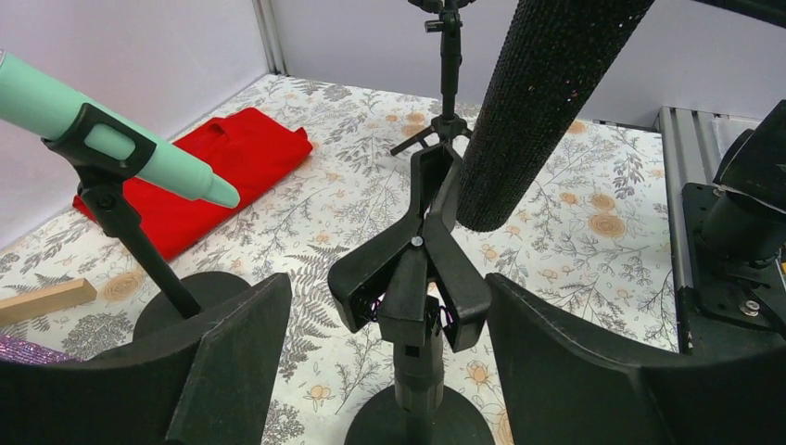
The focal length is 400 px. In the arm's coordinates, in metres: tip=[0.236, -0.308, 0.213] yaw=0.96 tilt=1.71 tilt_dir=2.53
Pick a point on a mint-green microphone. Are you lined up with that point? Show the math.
Mint-green microphone: pixel (39, 102)
Spot straight below the gripper: (389, 276)
Gap right in the picture ≈ -0.192 m
Gap up in the picture ≈ 0.106 m
Picture right, in the arm's axes = (cos(yaw), sin(yaw)) = (cos(0.96), sin(0.96)) = (0.574, 0.819)
Picture up, in the arm's axes = (-sin(yaw), cos(yaw)) = (-0.819, 0.574)
Move = gap right × picture right + gap up × picture up = -0.192 × (0.574, 0.819) + 0.106 × (-0.819, 0.574) = (-0.197, -0.096) m
New position = tip + move = (0.236, -0.308) + (-0.197, -0.096) = (0.039, -0.404) m
Length of the move = √((-0.197)² + (-0.096)²) = 0.219 m
Lined up (within 0.02 m)? 0.219 ≥ 0.02, so no
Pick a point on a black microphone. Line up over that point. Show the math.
Black microphone: pixel (565, 39)
Spot straight below the gripper: (389, 276)
Gap right in the picture ≈ 0.062 m
Gap up in the picture ≈ 0.037 m
Picture right, in the arm's axes = (cos(yaw), sin(yaw)) = (cos(0.96), sin(0.96)) = (0.574, 0.819)
Picture up, in the arm's axes = (-sin(yaw), cos(yaw)) = (-0.819, 0.574)
Move = gap right × picture right + gap up × picture up = 0.062 × (0.574, 0.819) + 0.037 × (-0.819, 0.574) = (0.005, 0.072) m
New position = tip + move = (0.236, -0.308) + (0.005, 0.072) = (0.241, -0.236) m
Length of the move = √(0.005² + 0.072²) = 0.072 m
Lined up to begin with (within 0.02 m)? 0.072 ≥ 0.02, so no
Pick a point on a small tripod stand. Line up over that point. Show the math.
Small tripod stand: pixel (449, 125)
Spot straight below the gripper: (389, 276)
Gap right in the picture ≈ 0.056 m
Gap up in the picture ≈ 0.315 m
Picture right, in the arm's axes = (cos(yaw), sin(yaw)) = (cos(0.96), sin(0.96)) = (0.574, 0.819)
Picture up, in the arm's axes = (-sin(yaw), cos(yaw)) = (-0.819, 0.574)
Move = gap right × picture right + gap up × picture up = 0.056 × (0.574, 0.819) + 0.315 × (-0.819, 0.574) = (-0.226, 0.227) m
New position = tip + move = (0.236, -0.308) + (-0.226, 0.227) = (0.010, -0.081) m
Length of the move = √((-0.226)² + 0.227²) = 0.320 m
Lined up to begin with (within 0.02 m)? 0.320 ≥ 0.02, so no
